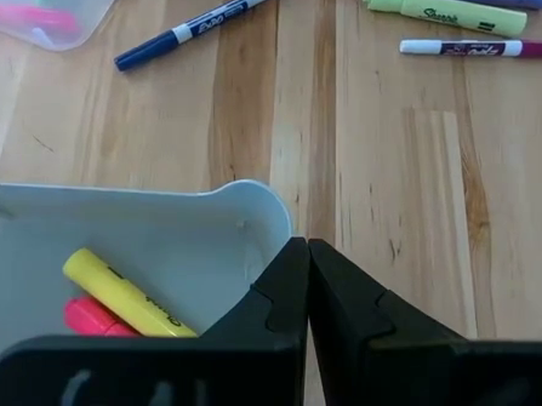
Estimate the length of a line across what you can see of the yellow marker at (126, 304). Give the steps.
Actual size ≈ 1.7 cm
Opposite edges: (118, 316), (138, 290)
Size in the image = √((138 − 118)² + (316 − 290)²) = 33 px
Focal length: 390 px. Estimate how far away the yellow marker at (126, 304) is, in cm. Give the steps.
Depth = focal length × actual size / size in the image = 390 × 1.7 / 33 = 20.1 cm
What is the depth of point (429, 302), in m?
0.241
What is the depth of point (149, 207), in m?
0.221
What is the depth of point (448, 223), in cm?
25.7
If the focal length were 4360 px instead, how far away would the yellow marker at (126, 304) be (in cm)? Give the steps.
Depth = focal length × actual size / size in the image = 4360 × 1.7 / 33 = 224.6 cm
